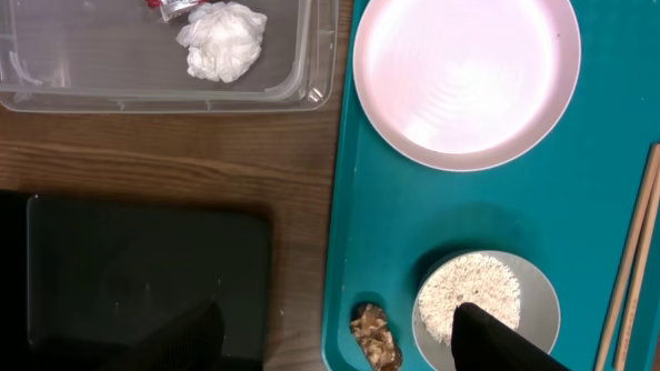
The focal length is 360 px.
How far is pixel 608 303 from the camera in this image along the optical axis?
1.080ft

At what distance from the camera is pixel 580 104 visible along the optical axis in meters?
0.313

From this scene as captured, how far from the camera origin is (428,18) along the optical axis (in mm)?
315

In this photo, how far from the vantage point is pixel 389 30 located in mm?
316

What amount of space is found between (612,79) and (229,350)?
44.1 centimetres

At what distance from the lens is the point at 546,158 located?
32.0 cm

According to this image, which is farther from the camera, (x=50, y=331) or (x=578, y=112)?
(x=50, y=331)

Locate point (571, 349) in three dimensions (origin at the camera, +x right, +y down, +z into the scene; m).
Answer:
(0.232, 0.157, 0.336)

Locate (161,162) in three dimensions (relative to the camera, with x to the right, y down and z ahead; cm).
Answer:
(-16.3, -2.2, 35.3)

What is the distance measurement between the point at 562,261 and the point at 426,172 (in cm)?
15.3

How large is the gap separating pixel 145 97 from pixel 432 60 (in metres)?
0.269

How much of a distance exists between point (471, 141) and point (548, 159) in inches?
2.83

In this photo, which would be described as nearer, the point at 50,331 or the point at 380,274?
the point at 380,274

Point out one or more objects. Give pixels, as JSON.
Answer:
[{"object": "clear tub", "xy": [49, 56]}]

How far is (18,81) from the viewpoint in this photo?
35.2 centimetres

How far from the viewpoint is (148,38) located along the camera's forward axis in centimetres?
33.9

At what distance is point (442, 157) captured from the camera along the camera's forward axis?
12.65 inches

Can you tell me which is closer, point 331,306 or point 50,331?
point 331,306
